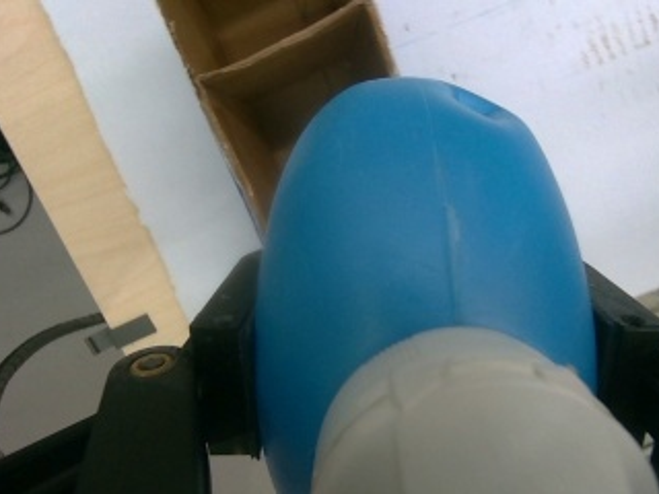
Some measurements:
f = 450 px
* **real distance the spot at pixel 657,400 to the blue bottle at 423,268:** 4.8 cm.
